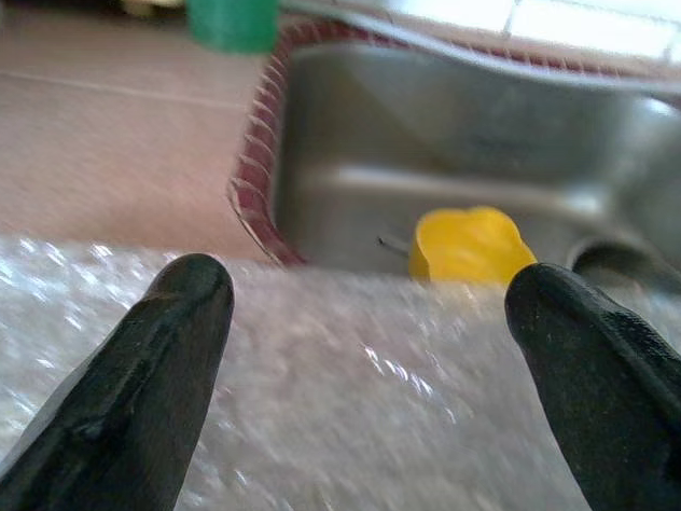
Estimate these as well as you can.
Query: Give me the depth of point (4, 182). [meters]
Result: Its depth is about 0.164 m.
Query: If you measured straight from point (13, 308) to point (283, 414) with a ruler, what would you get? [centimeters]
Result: It comes to 7.2 cm.
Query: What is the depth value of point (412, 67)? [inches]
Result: Point (412, 67) sits about 15.5 in away.
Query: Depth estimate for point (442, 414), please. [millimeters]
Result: About 103 mm from the camera.
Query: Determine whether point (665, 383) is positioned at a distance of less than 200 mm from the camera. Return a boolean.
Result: true
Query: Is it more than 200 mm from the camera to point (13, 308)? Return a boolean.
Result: false
